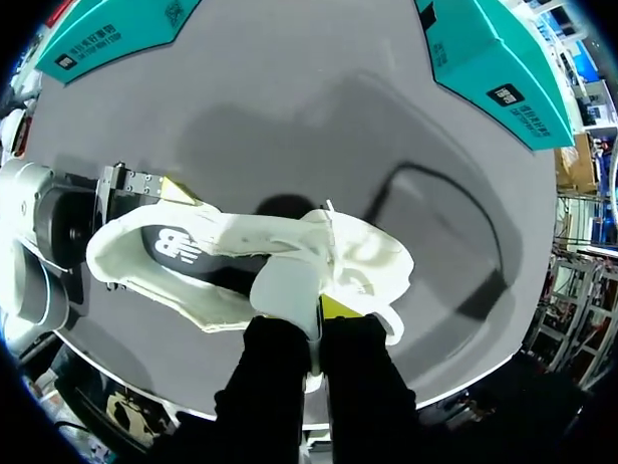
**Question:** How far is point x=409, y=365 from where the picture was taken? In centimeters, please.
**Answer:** Its depth is about 28.1 cm.

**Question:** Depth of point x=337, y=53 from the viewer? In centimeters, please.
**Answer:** Approximately 20.1 cm.

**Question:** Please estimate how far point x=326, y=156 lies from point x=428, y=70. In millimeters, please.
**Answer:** Around 230 mm, point to point.

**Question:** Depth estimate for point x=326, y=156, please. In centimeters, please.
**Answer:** I'd say 21.9 cm.

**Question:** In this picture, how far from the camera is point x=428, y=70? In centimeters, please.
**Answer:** Estimated at 21.6 cm.

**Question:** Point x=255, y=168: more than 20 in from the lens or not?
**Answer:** No

